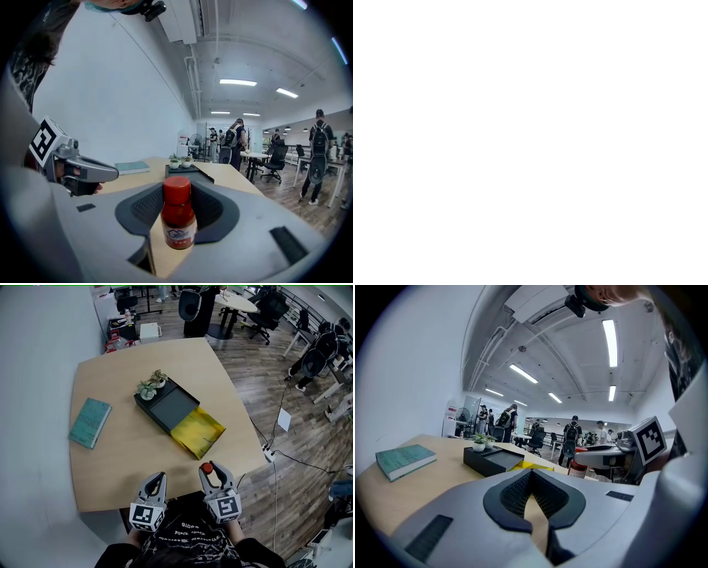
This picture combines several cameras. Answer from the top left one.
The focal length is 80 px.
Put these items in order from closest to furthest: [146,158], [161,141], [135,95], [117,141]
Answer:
[117,141] < [135,95] < [146,158] < [161,141]

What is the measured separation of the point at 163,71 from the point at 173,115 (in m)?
1.039

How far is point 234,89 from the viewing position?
10.383 feet

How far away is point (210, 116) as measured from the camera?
4.875 metres

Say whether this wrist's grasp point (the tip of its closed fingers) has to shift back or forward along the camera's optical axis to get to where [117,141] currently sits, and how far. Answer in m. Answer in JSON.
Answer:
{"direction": "forward", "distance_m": 0.559}

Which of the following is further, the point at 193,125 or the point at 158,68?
the point at 193,125

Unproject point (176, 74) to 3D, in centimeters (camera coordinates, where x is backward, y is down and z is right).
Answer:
(-220.3, -202.8, 0.3)

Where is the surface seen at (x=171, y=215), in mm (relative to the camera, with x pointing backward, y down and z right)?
(-89, 103, -7)

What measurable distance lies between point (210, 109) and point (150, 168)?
5.221m

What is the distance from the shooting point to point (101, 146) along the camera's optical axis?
1.691ft

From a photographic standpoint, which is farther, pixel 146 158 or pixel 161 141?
pixel 161 141

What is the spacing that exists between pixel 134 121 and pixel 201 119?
479.9cm

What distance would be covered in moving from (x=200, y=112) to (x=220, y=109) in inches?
50.21

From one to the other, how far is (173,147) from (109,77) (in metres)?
1.892

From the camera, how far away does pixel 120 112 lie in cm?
67.5

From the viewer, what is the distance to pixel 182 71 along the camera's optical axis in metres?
2.418

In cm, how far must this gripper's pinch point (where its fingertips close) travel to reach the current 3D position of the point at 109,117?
75.9

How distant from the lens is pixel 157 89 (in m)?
1.269

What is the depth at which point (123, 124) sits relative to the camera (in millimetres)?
716

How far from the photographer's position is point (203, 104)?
4920 mm

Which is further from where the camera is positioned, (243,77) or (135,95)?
(243,77)

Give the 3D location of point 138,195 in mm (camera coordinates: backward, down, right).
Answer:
(-64, 52, -35)

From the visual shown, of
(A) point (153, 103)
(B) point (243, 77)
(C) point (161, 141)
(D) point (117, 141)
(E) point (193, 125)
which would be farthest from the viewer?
(E) point (193, 125)

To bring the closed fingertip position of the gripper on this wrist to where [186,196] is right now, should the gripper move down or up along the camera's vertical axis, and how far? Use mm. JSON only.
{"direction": "down", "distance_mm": 20}

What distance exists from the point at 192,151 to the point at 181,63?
3400 millimetres

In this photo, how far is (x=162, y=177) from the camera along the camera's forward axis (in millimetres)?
520

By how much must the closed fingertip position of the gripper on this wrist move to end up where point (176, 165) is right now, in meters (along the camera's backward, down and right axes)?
(-0.379, 0.104, 0.004)
